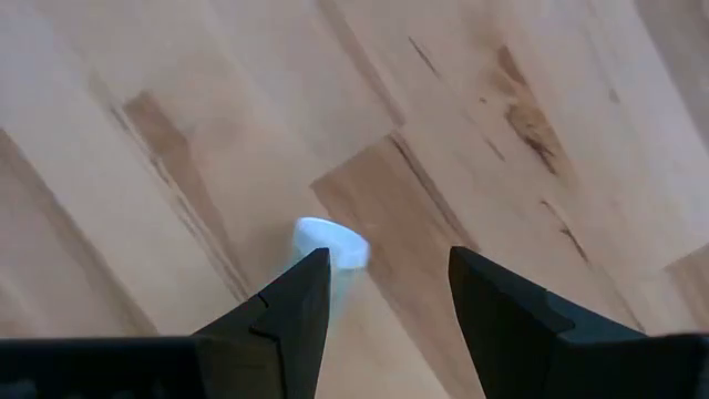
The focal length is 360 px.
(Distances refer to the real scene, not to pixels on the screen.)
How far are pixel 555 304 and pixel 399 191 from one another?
78 millimetres

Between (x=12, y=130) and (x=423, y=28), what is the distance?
0.538 ft

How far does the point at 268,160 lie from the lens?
139 millimetres

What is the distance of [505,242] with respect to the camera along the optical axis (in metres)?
0.142

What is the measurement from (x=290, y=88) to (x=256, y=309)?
9.2 cm

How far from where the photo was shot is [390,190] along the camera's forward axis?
5.51 inches

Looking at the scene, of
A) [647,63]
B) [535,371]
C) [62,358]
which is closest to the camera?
[62,358]

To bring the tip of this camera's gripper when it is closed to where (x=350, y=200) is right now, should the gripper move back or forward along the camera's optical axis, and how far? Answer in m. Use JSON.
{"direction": "forward", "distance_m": 0.032}

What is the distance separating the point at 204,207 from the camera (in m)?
0.143

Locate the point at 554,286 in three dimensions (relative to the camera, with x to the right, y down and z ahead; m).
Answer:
(0.078, 0.035, 0.144)

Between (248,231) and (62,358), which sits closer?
(62,358)

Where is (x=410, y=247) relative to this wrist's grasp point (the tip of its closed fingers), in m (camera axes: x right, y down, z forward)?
(0.009, 0.001, 0.034)

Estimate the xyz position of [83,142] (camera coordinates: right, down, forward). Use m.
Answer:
(-0.110, -0.023, 0.140)

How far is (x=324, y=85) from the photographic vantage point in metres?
0.134

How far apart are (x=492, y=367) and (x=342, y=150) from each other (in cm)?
8.9

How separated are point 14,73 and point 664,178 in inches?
9.94

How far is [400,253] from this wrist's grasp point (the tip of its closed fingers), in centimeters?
3.5

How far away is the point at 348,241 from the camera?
0.456ft

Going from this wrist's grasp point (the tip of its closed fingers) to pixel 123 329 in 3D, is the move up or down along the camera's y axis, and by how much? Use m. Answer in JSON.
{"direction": "down", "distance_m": 0.037}

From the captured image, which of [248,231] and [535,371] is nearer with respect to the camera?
[535,371]

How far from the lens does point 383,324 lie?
14.9 cm

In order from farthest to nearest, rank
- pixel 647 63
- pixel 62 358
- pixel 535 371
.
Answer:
pixel 647 63 → pixel 535 371 → pixel 62 358

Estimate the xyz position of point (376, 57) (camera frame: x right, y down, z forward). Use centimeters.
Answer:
(0.5, -5.3, 13.2)

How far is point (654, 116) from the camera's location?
0.133 m

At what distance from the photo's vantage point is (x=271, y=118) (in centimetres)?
13.7

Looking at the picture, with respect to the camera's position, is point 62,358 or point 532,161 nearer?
point 62,358
